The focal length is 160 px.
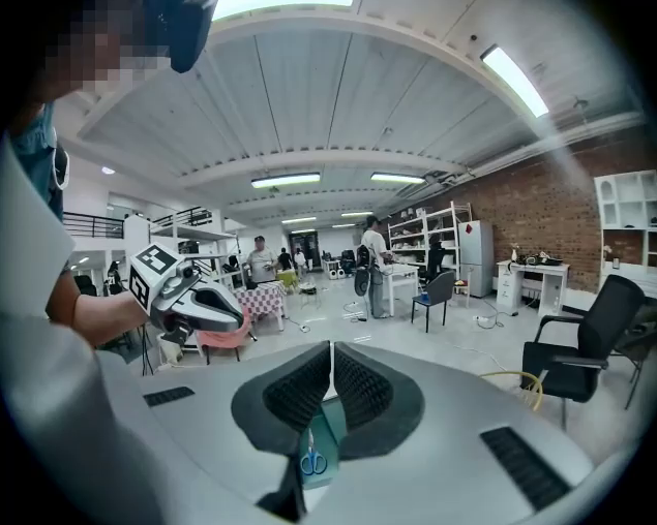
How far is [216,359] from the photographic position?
1.85m

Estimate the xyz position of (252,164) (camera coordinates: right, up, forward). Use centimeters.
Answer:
(-137.3, 177.8, 242.3)

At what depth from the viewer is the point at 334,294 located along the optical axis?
4.78 meters

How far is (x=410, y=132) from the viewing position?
2015 mm

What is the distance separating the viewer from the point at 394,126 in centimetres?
190.6

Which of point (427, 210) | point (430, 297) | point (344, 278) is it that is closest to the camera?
point (430, 297)

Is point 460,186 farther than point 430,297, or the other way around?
point 460,186

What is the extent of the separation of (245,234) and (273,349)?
5842 mm

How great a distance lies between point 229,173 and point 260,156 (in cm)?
65.7

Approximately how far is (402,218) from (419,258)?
1.58 meters

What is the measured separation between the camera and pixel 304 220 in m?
6.19

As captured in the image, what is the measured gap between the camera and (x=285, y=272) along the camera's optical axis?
5339 millimetres

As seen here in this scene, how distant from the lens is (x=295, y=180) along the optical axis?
2805mm

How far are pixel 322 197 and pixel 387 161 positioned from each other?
2544 millimetres

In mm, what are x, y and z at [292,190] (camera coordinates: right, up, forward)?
(-1060, 2104, 4289)

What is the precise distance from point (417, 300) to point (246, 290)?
2860 mm

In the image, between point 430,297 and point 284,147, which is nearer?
point 430,297

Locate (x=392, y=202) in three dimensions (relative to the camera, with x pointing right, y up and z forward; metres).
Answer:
(2.459, 2.336, 5.548)

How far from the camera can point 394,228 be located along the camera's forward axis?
238.06 inches

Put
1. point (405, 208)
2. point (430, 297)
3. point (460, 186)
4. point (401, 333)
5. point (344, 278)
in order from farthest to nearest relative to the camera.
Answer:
point (344, 278)
point (405, 208)
point (460, 186)
point (401, 333)
point (430, 297)

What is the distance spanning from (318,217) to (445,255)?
4660 millimetres

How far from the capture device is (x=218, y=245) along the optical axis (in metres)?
3.88

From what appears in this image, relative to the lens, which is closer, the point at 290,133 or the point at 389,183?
the point at 290,133
